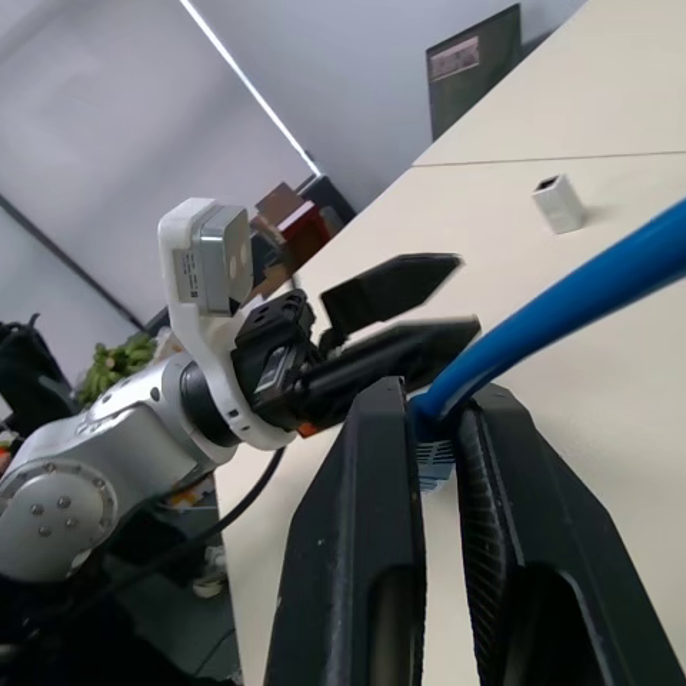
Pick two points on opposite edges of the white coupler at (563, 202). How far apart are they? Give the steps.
Actual span: about 2.4 cm
Edge pixels: (542, 215), (576, 195)
Span in pixels = sqrt((576 - 542)^2 + (215 - 195)^2) = 39 px
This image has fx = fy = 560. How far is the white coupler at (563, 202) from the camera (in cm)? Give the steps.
Depth = focal length * actual span / span in pixels = 560 * 2.4 / 39 = 34.5 cm
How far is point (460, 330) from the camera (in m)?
0.205
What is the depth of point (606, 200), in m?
0.366
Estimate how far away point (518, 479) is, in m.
0.068
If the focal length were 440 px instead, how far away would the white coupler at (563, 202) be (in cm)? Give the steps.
Depth = focal length * actual span / span in pixels = 440 * 2.4 / 39 = 27.1 cm
